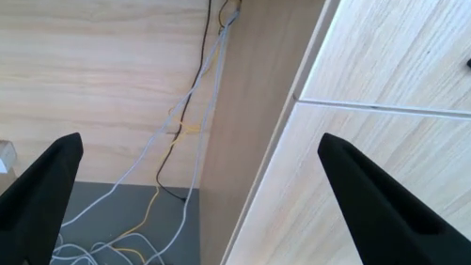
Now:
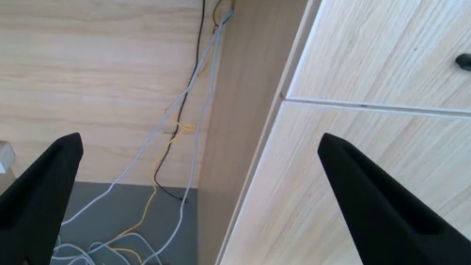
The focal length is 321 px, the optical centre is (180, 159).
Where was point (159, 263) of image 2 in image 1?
[162, 263]
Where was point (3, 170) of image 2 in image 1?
[5, 170]
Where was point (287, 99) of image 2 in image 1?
[300, 100]
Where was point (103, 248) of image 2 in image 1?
[106, 248]
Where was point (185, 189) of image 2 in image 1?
[188, 189]
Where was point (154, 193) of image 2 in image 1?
[157, 193]
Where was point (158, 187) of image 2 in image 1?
[160, 187]
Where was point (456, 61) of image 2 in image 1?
[467, 64]
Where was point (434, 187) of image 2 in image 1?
[441, 188]
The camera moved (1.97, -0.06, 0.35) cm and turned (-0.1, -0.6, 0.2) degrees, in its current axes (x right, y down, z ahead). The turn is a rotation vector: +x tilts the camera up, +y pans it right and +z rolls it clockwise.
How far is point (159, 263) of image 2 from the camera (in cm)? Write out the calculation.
Same point in image 1: (162, 263)
Lens distortion: small
With the camera's turn undone = (162, 263) rotated by (0.1, 0.6, -0.2) degrees = (166, 262)
Disparity in x = 166 - 159 = 7 px, too small to triangulate
Depth ≈ 108.7 cm
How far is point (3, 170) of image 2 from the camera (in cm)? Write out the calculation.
Same point in image 1: (5, 170)
Lens distortion: small
With the camera's turn undone = (5, 170) rotated by (0.1, 0.6, -0.2) degrees = (9, 170)
Disparity in x = 9 - 3 = 6 px, too small to triangulate
Depth ≈ 111.1 cm
